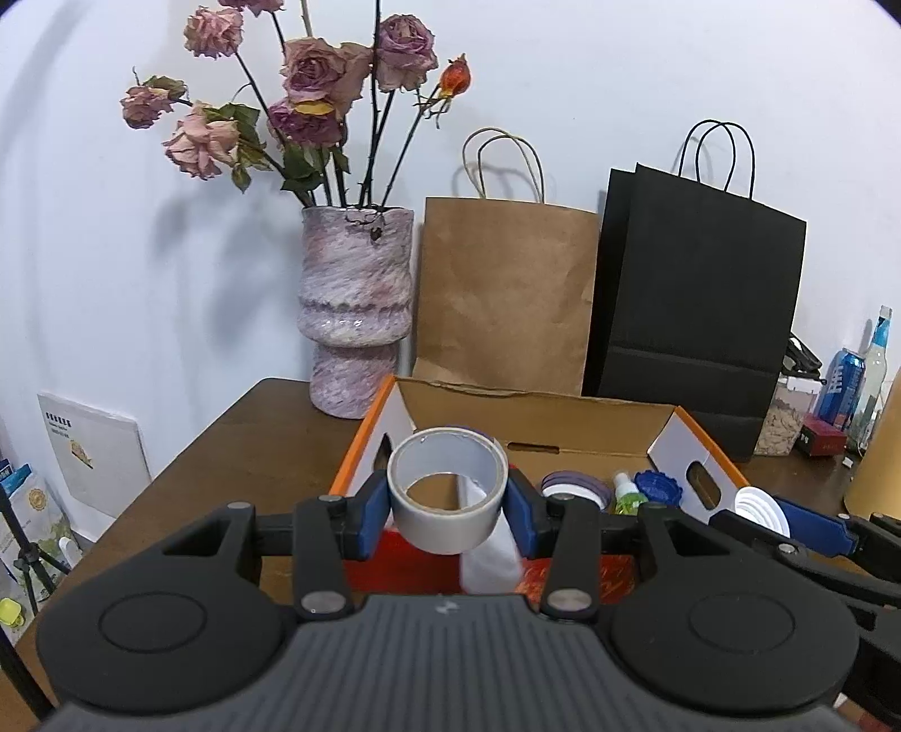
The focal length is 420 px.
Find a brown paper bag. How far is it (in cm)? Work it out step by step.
Pixel: (505, 270)
Edges: (421, 250), (595, 267)
Apparent size = √((595 - 421)² + (267 - 250)²) = 175 px
True size ≈ 20.3 cm
Depth = focal length × true size / apparent size = 420 × 20.3 / 175 = 48.7 cm
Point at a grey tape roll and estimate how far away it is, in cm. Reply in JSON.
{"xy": [436, 451], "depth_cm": 16.0}
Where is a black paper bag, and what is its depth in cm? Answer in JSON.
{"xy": [699, 268], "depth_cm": 38.9}
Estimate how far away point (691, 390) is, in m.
0.43
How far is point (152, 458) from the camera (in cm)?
69.2
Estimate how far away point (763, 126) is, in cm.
39.3
